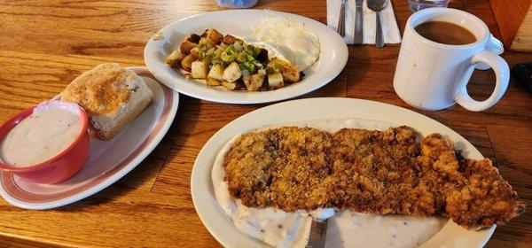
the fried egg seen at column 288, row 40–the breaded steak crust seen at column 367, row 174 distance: 9.1 inches.
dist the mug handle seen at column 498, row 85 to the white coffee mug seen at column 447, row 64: 1.9 inches.
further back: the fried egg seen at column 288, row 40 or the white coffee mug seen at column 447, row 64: The fried egg.
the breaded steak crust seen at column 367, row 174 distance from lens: 17.7 inches.
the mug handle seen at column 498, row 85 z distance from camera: 18.7 inches.
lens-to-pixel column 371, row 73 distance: 23.2 inches.
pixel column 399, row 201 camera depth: 17.1 inches.
